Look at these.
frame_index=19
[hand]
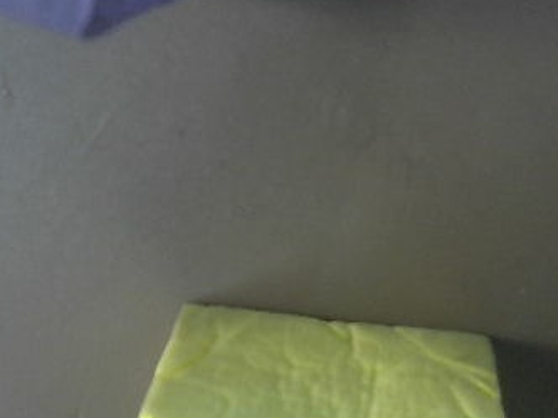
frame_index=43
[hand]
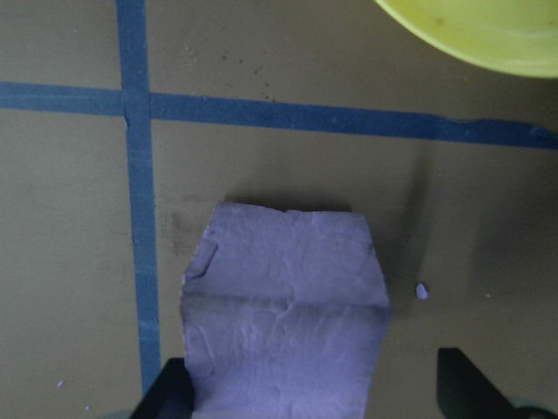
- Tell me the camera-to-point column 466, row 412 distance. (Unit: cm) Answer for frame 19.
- Looking through the camera, point column 466, row 412 is about 12.0 cm away.
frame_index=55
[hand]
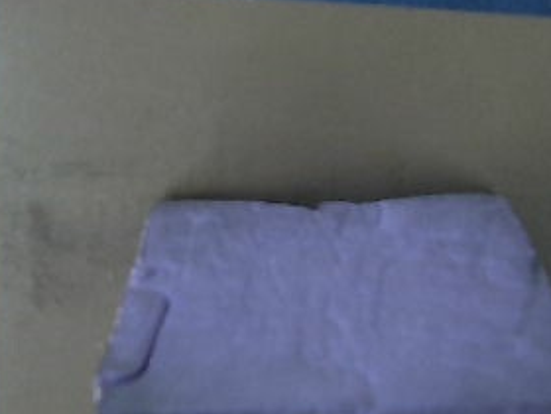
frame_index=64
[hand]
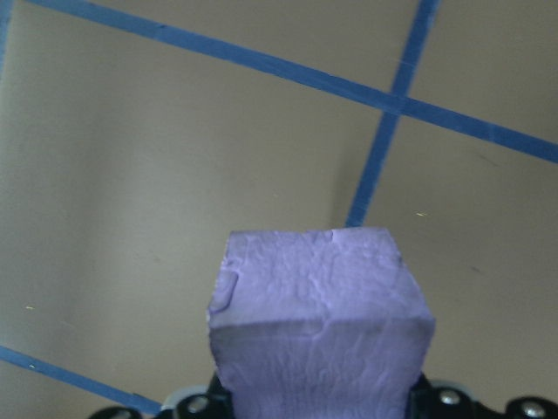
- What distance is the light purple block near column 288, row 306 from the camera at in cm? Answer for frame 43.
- The light purple block near column 288, row 306 has a depth from the camera of 11.3 cm.
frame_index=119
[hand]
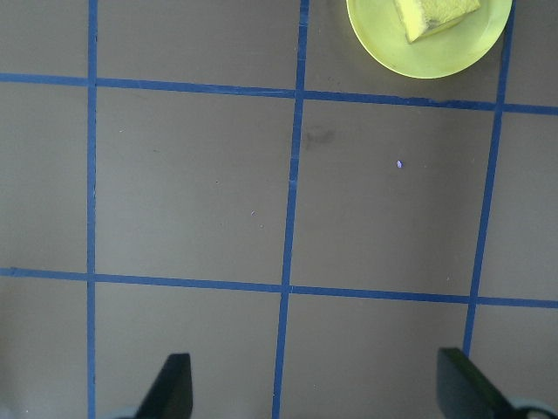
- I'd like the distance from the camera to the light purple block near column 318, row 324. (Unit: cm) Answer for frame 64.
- The light purple block near column 318, row 324 lies at roughly 11.7 cm from the camera.
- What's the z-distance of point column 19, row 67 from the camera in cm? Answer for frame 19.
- Seen from the camera, point column 19, row 67 lies at a depth of 13.7 cm.
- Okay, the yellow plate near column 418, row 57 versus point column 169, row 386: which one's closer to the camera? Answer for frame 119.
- Between point column 169, row 386 and the yellow plate near column 418, row 57, the nearer to the camera turns out to be point column 169, row 386.
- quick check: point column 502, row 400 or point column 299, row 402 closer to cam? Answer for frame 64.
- Between point column 502, row 400 and point column 299, row 402, the one more in the foreground is point column 299, row 402.
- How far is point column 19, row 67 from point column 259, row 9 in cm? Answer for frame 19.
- The segment joining point column 19, row 67 and point column 259, row 9 has a length of 4.3 cm.
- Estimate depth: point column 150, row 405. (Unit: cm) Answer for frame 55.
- In camera coordinates, point column 150, row 405 has a depth of 11.1 cm.
